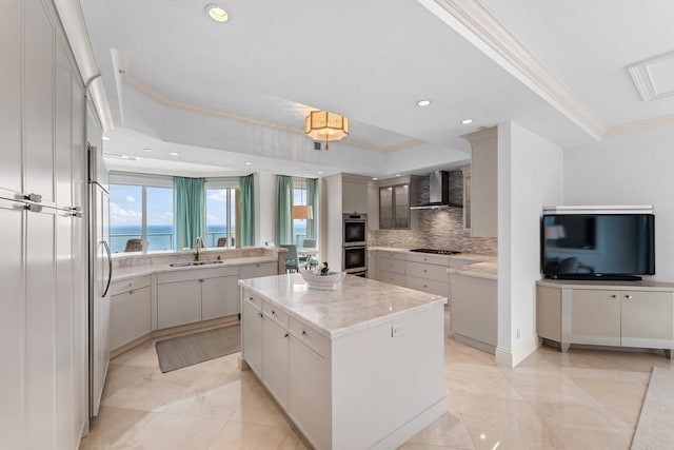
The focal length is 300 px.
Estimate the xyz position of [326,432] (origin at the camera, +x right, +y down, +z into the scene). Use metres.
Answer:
(-0.05, 1.14, 1.63)

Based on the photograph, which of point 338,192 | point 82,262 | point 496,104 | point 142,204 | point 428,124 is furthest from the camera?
point 142,204

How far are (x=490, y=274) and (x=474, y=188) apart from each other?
95 cm

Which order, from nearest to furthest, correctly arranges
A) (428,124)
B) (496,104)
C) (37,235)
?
1. (37,235)
2. (496,104)
3. (428,124)

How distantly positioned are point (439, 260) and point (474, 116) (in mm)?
2736

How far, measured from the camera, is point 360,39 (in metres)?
1.62

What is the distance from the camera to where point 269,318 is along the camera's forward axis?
229cm

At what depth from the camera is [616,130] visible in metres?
3.46

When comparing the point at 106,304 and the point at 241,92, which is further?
the point at 241,92

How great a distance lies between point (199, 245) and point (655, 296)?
5.48m

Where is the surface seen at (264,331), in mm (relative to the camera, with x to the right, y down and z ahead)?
(-572, 844, 2363)

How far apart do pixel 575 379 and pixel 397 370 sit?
6.66 ft

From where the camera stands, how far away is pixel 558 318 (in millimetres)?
3252

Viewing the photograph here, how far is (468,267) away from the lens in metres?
3.61

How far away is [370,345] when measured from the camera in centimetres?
176

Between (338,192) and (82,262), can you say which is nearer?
(82,262)

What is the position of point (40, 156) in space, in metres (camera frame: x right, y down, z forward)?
(-1.11, -0.26, 1.11)

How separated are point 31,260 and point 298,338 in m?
1.32

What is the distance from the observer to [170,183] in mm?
8016

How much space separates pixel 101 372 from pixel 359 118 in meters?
3.04

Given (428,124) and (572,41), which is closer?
(572,41)

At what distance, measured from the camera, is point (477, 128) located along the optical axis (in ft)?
10.2

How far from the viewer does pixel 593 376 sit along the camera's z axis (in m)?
2.78
